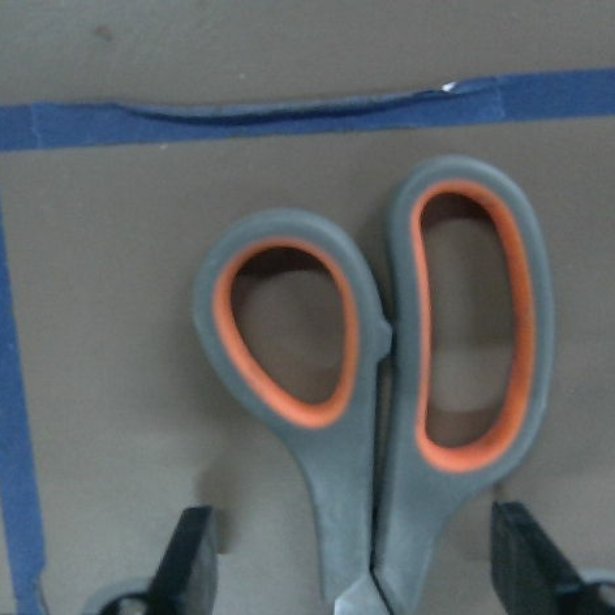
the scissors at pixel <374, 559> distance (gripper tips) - 18 mm.
